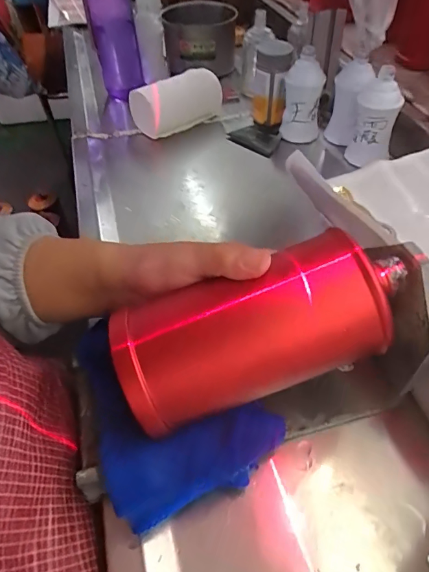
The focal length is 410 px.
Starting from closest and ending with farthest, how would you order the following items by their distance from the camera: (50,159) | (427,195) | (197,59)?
1. (427,195)
2. (197,59)
3. (50,159)

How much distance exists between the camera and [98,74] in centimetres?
73.9

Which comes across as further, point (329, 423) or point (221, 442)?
point (329, 423)

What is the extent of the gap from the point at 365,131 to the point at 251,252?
383 mm

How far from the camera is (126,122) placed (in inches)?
27.42

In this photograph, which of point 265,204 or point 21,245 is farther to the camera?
point 265,204

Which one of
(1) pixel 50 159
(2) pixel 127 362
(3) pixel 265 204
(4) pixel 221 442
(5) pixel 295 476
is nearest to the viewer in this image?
(2) pixel 127 362

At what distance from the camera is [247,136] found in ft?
2.025

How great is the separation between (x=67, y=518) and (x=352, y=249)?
0.257 m

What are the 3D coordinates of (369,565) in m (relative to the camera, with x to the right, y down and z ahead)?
(0.100, 0.180, 0.258)

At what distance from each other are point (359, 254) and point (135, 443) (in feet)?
0.601

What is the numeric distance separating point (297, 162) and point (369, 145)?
235 mm

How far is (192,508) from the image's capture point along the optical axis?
29.1 cm

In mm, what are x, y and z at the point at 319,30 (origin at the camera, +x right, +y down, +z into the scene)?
(160, -390, 624)

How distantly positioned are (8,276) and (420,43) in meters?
0.808

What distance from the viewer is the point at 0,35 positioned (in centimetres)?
125.3

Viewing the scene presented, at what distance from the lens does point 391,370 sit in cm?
30.3

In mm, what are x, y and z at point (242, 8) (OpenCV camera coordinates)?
(57, -555, 821)

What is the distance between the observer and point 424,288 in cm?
25.4

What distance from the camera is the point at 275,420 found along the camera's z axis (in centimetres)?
29.5

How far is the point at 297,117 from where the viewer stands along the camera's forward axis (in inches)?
23.68

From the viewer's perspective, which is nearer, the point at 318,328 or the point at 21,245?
the point at 318,328

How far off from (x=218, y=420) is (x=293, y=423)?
2.85 inches
